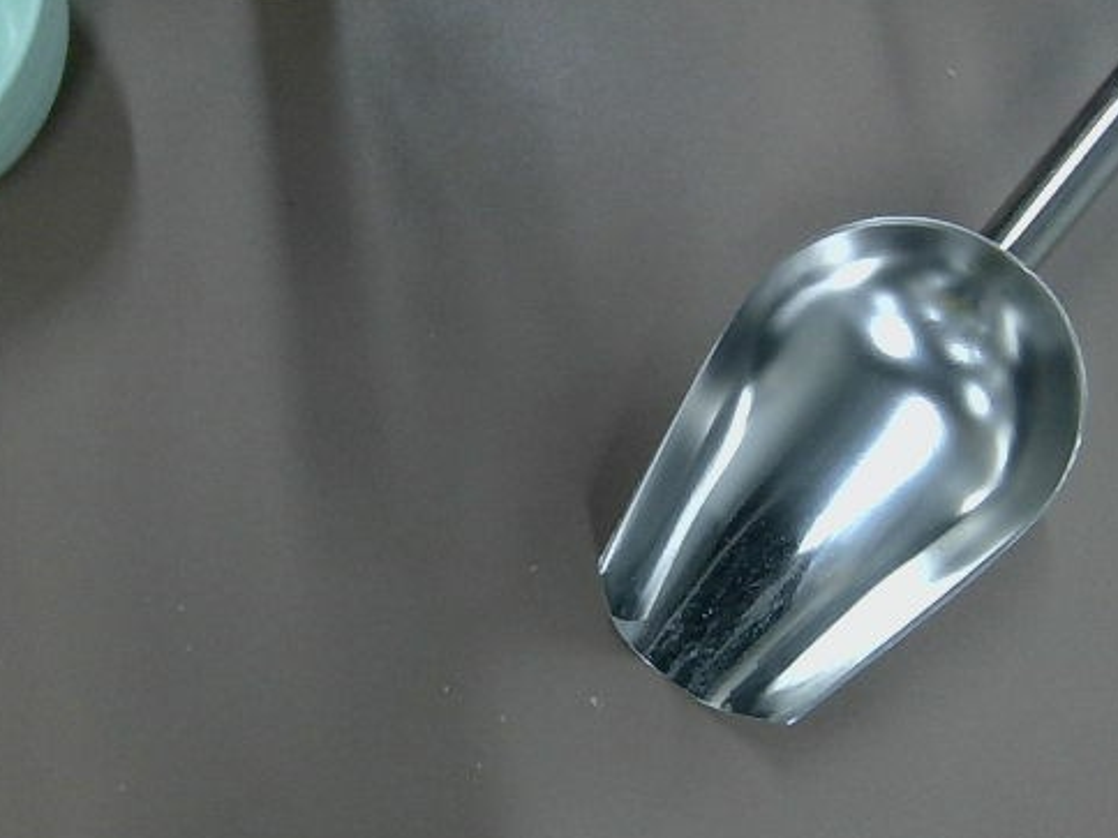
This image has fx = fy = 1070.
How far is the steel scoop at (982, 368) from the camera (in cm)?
29.2
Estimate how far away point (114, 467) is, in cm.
32.6
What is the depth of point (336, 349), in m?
0.329
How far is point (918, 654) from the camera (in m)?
0.318
